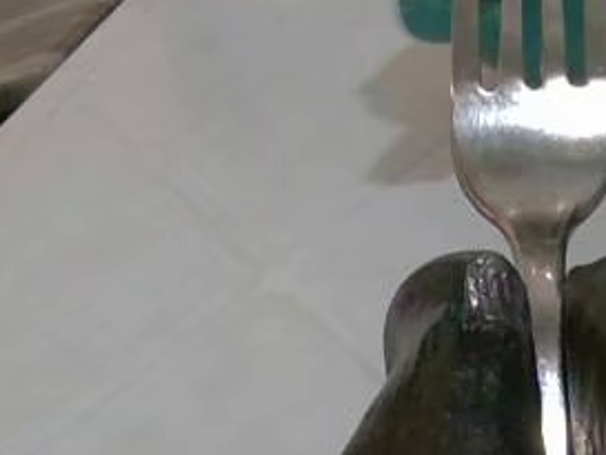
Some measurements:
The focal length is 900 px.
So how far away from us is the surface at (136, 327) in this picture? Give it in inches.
It's roughly 8.9 in from the lens.

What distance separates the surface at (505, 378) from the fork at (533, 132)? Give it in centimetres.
5.2 cm or so.

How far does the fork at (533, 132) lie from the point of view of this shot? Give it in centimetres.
It's 11.5 cm away.

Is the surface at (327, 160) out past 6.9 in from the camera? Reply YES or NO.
YES

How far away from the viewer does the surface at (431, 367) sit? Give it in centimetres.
Roughly 7.3 cm from the viewpoint.

